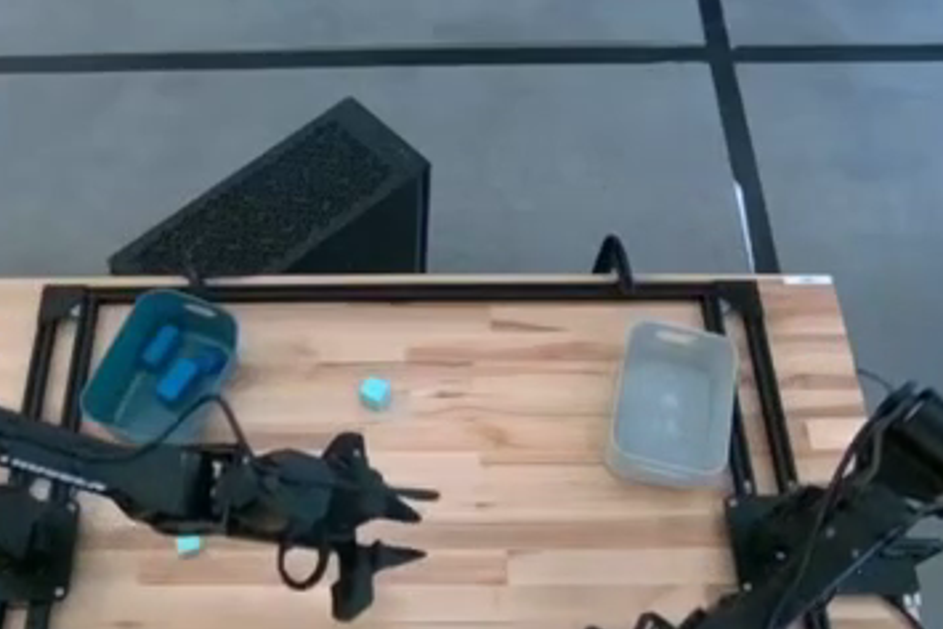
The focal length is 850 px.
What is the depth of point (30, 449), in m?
0.682
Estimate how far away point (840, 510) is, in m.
0.661
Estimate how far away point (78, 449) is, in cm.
70.4
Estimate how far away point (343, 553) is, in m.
0.809
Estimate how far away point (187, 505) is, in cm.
73.4
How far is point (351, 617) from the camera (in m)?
0.789
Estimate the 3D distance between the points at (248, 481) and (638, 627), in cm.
47.9
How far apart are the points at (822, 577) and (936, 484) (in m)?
0.118
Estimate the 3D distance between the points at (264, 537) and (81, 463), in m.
0.178
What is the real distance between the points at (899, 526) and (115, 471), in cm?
62.4
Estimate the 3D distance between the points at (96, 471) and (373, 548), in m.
0.263
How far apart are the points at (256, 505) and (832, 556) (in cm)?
46.7
